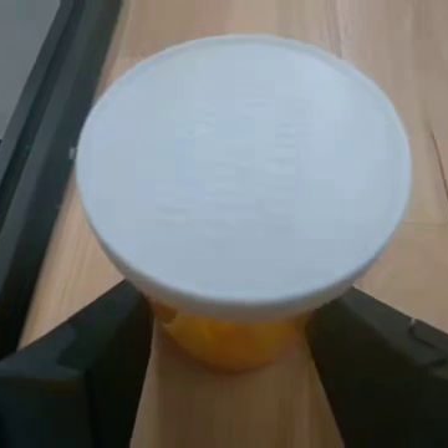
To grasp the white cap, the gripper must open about 45 millimetres.
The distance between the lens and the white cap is 53 millimetres.
